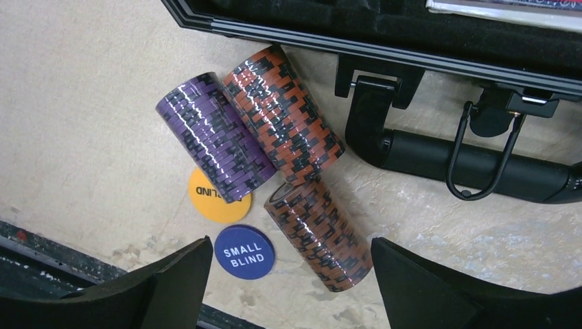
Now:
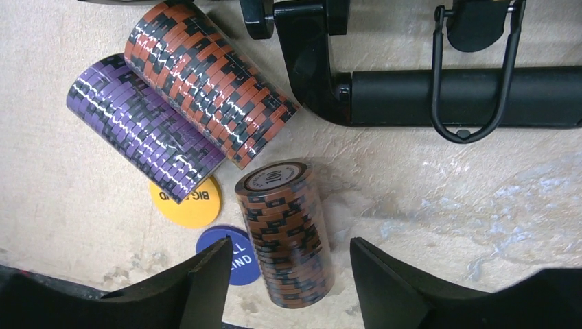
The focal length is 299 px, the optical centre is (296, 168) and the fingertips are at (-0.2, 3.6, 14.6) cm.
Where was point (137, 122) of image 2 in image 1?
[216, 132]
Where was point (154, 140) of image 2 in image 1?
[226, 149]
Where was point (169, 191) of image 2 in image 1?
[225, 192]
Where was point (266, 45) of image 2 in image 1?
[327, 90]
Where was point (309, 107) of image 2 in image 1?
[352, 148]
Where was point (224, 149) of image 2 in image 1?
[284, 168]
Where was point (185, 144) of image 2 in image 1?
[249, 157]
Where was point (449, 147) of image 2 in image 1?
[448, 198]
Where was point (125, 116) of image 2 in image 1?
[207, 125]
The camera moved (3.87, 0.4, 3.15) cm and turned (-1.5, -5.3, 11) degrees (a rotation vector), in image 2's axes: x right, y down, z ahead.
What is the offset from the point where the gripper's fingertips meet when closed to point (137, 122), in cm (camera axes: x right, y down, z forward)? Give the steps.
In image 1: (216, 132)
Lens distortion: small
With the camera's turn undone = (216, 132) rotated by (1.5, 5.3, -11) degrees = (239, 138)
Shift in x = 239 - 137 = 102 px
Pixels from centre = 239 - 296 = -57 px
Depth = (focal length * move right - pixels from centre * move ahead) / shift = (299 * 3.87 - (-57) * 3.15) / 102 = (1157.13 - (-179.55)) / 102 = 1336.68 / 102 = 13.1 cm
Right of the camera = (x - centre x) * depth / focal length = (137 - 296) * 13.1 / 299 = -7.0 cm
Down from the camera = (y - centre y) * depth / focal length = (122 - 168) * 13.1 / 299 = -2.0 cm
From the fingertips = (right, down, depth) - fingertips = (-7.0, -2.0, 13.1) - (-0.2, 3.6, 14.6) = (-6.8, -5.6, -1.5) cm
Between the fingers? no
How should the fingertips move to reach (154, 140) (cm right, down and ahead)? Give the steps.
In image 1: (226, 149)
Lens distortion: small
With the camera's turn undone = (226, 149) rotated by (1.5, 5.3, -11) degrees = (251, 152)
Shift in x = 251 - 154 = 97 px
Pixels from centre = 251 - 296 = -45 px
Depth = (focal length * move right - pixels from centre * move ahead) / shift = (299 * 3.87 - (-45) * 3.15) / 97 = (1157.13 - (-141.75)) / 97 = 1298.88 / 97 = 13.4 cm
Right of the camera = (x - centre x) * depth / focal length = (154 - 296) * 13.4 / 299 = -6.4 cm
Down from the camera = (y - centre y) * depth / focal length = (140 - 168) * 13.4 / 299 = -1.3 cm
From the fingertips = (right, down, depth) - fingertips = (-6.4, -1.3, 13.4) - (-0.2, 3.6, 14.6) = (-6.2, -4.9, -1.2) cm
Between the fingers? no
